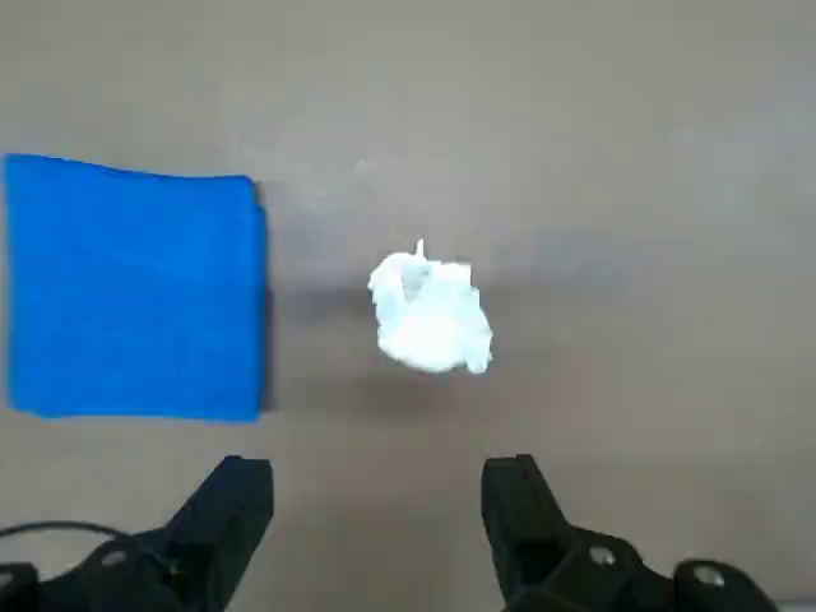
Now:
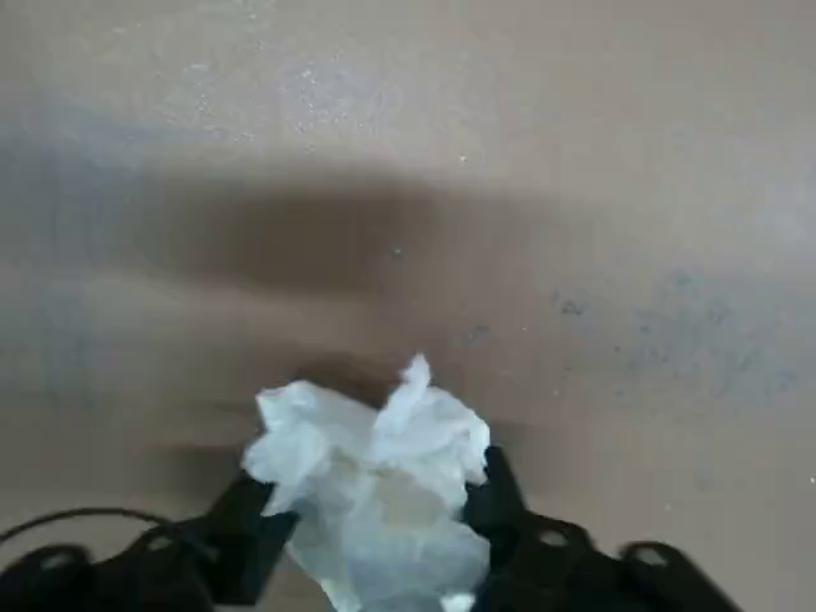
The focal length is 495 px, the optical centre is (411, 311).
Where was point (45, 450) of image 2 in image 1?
[308, 340]
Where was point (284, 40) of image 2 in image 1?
[375, 176]
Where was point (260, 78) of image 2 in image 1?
[369, 190]
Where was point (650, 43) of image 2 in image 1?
[506, 147]
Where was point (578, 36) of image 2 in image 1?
[478, 151]
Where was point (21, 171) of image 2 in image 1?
[296, 237]
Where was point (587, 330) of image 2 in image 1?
[511, 260]
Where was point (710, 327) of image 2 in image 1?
[567, 250]
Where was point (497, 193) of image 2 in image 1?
[461, 212]
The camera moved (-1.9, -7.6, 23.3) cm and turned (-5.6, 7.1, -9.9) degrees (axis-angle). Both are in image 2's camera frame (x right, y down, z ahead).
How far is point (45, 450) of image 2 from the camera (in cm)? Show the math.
In image 1: (308, 340)
Lens distortion: small
Without the rotation = (308, 340) rotated by (5.6, -7.1, 9.9) degrees = (243, 268)
Parallax in x = 243 - 45 = 198 px
Pixels from centre = 243 - 411 = -168 px
Depth = (focal length * move right - pixels from centre * move ahead) / parallax = (495 * (-1.9) - (-168) * 23.3) / 198 = (-940.5 - (-3914.4)) / 198 = 2973.9 / 198 = 15.0 cm
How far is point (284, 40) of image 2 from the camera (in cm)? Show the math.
In image 1: (375, 176)
Lens distortion: small
Without the rotation = (375, 176) rotated by (5.6, -7.1, 9.9) degrees = (340, 110)
Parallax in y = 110 - 40 = 70 px
Pixels from centre = 110 - 311 = -201 px
Depth = (focal length * move down - pixels from centre * move ahead) / parallax = (495 * (-7.6) - (-201) * 23.3) / 70 = (-3762 - (-4683.3)) / 70 = 921.3 / 70 = 13.2 cm
